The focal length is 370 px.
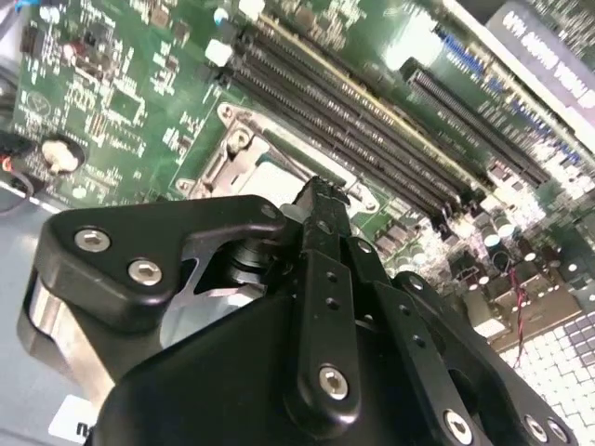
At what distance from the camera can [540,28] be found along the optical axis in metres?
0.09

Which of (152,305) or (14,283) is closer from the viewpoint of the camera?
(152,305)

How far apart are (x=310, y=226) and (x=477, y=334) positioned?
0.189ft

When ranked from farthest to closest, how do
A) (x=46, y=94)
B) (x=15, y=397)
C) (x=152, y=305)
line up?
(x=46, y=94) → (x=15, y=397) → (x=152, y=305)

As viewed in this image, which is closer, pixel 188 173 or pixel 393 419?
pixel 393 419

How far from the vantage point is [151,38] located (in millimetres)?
167

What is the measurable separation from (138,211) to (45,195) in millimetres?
192

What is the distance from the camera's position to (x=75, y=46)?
163mm

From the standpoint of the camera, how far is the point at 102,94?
0.19 metres

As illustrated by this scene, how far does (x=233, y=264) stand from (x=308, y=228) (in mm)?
26

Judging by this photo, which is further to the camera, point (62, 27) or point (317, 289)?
point (62, 27)

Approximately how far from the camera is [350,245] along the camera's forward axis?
0.394ft

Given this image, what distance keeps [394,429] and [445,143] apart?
0.15 metres

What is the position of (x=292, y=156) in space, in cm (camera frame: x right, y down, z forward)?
(-0.2, -3.4, 19.3)

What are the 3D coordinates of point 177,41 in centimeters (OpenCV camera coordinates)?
(-5.4, -8.2, 16.6)

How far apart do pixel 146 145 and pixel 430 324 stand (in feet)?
0.56

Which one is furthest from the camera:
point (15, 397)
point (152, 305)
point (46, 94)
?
point (46, 94)

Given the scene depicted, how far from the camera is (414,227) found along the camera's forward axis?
8.55 inches

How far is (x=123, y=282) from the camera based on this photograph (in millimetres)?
66

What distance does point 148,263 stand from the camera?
72mm

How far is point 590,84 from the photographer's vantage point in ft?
0.31

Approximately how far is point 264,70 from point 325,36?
0.100 feet

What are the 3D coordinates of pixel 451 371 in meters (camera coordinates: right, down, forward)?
(0.041, 0.039, 0.096)
